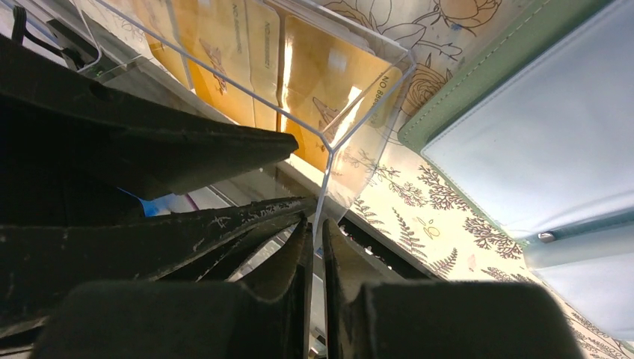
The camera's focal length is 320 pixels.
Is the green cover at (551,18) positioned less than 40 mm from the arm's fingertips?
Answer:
No.
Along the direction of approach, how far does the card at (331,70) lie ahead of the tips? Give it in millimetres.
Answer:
Approximately 48 mm.
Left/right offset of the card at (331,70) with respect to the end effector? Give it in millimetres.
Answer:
Right by 6 mm.
